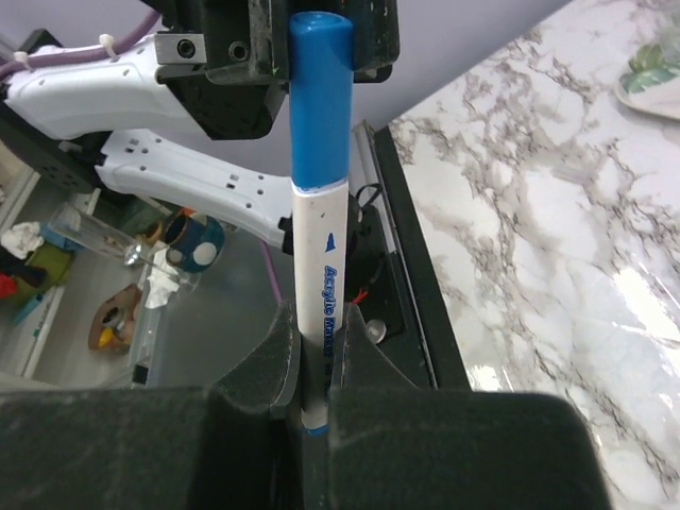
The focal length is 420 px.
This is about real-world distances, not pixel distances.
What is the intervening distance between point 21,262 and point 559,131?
2.082 m

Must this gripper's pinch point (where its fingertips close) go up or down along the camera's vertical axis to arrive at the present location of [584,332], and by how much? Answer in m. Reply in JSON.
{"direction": "down", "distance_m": 0.044}

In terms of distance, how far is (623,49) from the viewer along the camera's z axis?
0.460 metres

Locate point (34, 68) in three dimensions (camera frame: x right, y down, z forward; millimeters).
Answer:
(-250, -153, 334)

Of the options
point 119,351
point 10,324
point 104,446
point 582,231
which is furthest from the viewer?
point 119,351

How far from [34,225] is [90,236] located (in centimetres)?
151.5

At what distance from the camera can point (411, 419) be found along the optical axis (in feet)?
0.105

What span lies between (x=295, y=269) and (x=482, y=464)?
7.5cm

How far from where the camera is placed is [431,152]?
569mm

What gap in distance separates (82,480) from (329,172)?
0.217ft

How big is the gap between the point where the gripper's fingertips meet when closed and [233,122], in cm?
17.3

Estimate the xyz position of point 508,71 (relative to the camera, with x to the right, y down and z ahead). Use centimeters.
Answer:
(22.2, -24.8, 55.3)

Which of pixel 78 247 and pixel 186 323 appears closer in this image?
pixel 186 323

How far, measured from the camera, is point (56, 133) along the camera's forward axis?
360 millimetres

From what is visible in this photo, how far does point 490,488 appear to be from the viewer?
0.029m

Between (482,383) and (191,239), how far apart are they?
1.724ft

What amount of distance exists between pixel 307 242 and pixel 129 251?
0.725m

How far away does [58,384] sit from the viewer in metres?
2.129

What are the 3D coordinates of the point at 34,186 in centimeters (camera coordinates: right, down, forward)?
(-153.1, -35.2, 204.6)

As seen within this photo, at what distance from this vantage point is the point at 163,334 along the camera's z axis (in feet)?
2.501

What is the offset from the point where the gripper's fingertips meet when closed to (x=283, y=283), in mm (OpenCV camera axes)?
(-83, 19, 476)

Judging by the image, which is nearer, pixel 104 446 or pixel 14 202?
pixel 104 446

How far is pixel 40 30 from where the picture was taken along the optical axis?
35.9 centimetres

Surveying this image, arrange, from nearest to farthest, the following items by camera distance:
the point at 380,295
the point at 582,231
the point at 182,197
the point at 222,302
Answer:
the point at 582,231 < the point at 182,197 < the point at 380,295 < the point at 222,302

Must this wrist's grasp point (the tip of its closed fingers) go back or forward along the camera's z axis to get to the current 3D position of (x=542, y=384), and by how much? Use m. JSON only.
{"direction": "forward", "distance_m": 0.203}

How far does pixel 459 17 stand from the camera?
1.904 feet

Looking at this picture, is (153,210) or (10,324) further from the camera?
(153,210)
